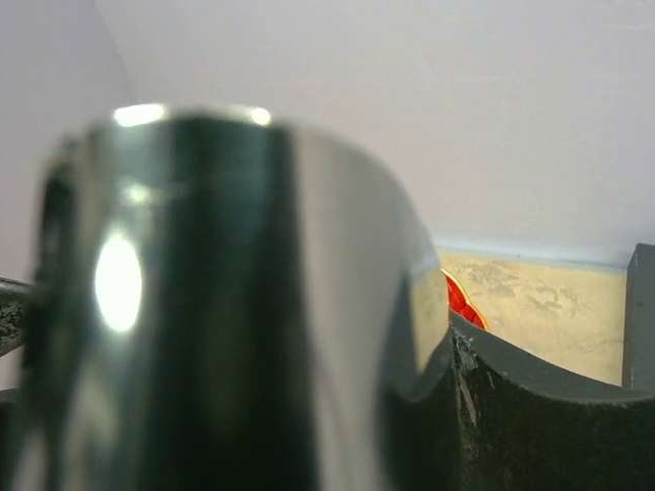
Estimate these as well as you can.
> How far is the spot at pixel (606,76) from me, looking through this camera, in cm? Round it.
45 centimetres
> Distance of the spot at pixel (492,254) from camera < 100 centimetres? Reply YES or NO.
YES
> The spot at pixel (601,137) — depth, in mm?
495 millimetres
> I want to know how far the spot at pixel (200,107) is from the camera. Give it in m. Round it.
0.68 metres
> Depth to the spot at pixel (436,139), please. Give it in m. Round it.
0.57 metres
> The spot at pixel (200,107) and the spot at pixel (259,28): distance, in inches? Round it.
7 inches
